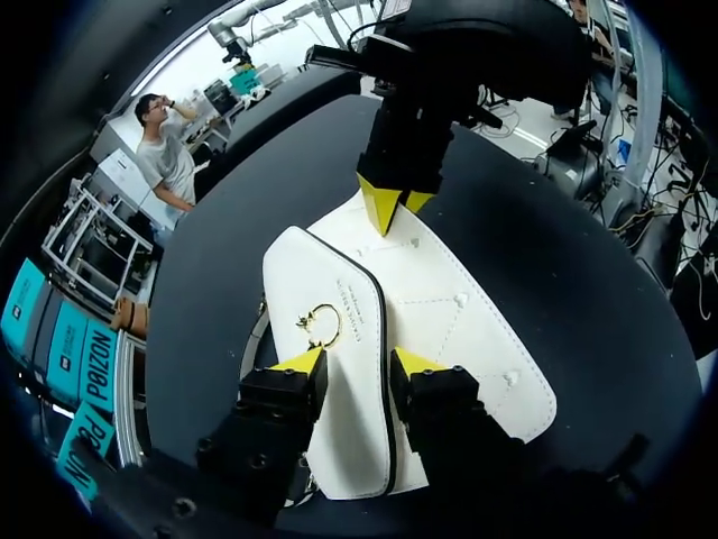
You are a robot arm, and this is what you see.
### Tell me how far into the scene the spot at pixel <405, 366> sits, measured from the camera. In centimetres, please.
9.1 cm

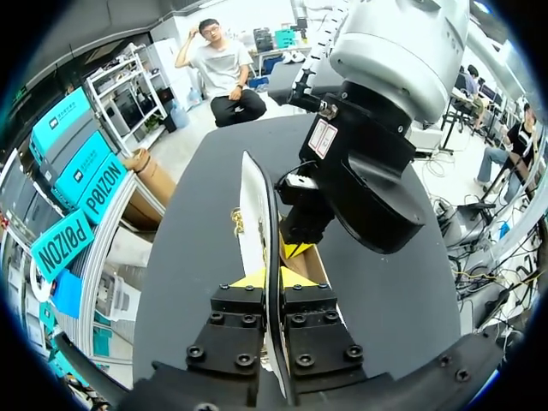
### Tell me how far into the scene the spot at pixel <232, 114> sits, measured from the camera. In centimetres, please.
134.7 cm

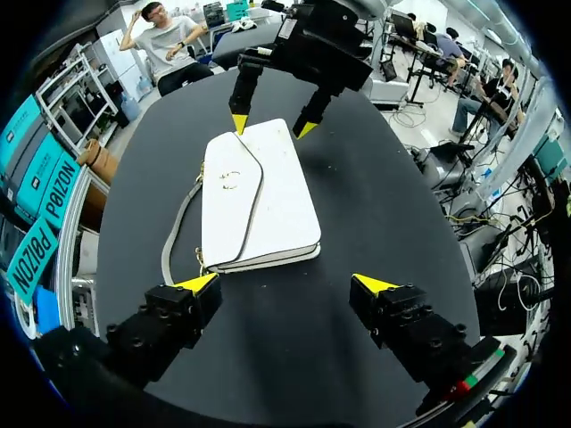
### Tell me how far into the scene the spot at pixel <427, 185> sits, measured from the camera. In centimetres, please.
25.4 cm

